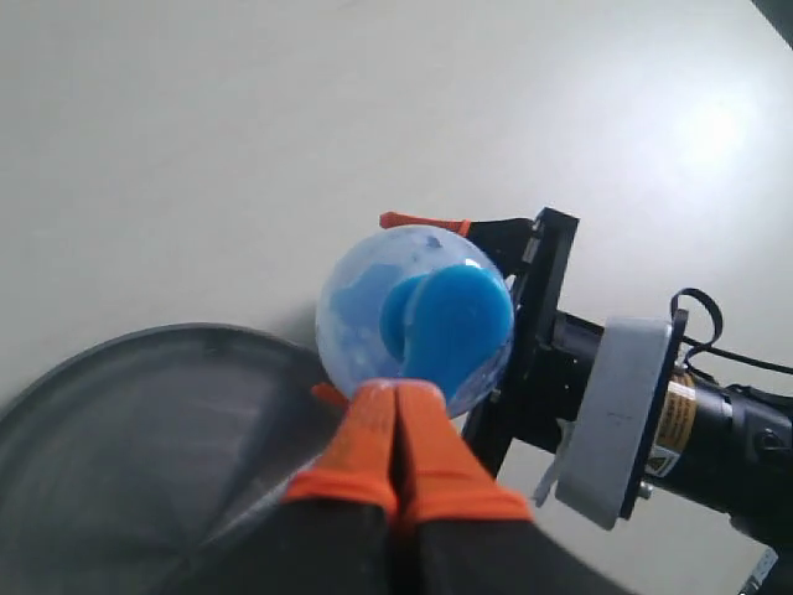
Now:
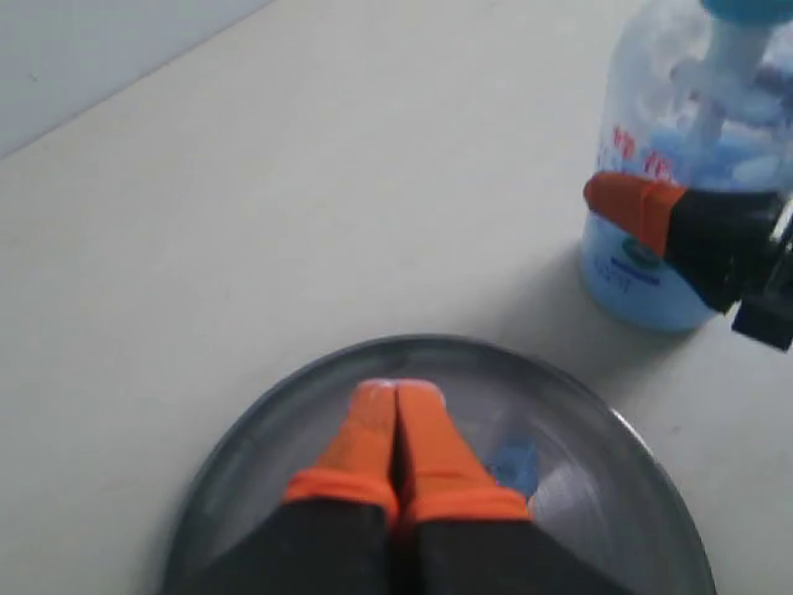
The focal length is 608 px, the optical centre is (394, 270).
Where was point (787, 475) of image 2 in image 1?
hidden
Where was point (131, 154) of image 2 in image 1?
out of view
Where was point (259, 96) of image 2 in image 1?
[94, 30]
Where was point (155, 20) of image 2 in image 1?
out of view
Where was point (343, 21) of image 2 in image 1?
out of view
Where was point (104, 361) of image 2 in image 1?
out of view
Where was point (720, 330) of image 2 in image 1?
hidden
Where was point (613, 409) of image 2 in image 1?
hidden
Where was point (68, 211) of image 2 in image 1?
out of view
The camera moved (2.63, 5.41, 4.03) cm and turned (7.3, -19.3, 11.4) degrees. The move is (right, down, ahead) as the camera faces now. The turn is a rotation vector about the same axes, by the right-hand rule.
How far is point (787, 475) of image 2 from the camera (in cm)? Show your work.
Same point in image 1: hidden, so can't triangulate
Depth by eye ≈ 31.5 cm
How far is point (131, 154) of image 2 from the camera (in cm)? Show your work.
Same point in image 1: out of view, so can't triangulate
Depth by eye ≈ 46.2 cm
